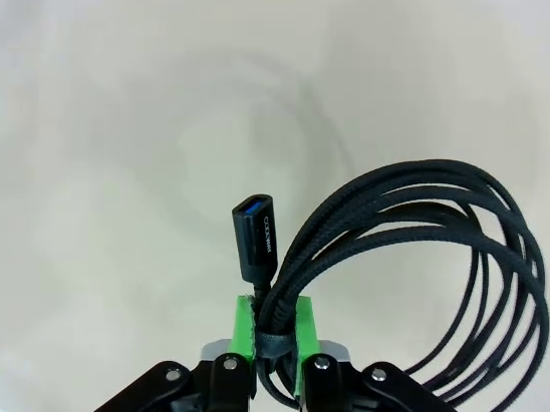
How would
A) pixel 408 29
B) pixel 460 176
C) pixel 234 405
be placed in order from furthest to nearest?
pixel 408 29, pixel 460 176, pixel 234 405

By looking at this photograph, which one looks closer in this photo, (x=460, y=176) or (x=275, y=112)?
(x=460, y=176)

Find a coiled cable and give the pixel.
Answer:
(445,285)

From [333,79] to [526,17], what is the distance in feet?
0.598

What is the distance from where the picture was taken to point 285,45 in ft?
0.770

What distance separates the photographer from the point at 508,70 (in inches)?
9.06

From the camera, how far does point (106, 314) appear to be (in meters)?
0.285

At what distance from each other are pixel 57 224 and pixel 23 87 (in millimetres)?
122

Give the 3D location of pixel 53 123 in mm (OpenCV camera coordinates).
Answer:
(-177, -68, 249)

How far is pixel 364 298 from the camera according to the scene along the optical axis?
0.897 ft

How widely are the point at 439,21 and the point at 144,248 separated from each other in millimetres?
284

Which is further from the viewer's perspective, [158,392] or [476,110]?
[476,110]

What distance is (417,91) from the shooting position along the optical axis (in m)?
0.238

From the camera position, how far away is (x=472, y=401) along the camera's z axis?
0.975ft

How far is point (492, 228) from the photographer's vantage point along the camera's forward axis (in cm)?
25.5

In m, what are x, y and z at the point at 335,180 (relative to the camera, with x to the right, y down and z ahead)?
(0.043, -0.018, 0.254)

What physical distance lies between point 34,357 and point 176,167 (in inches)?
10.53

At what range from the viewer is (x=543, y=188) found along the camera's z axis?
0.249 metres
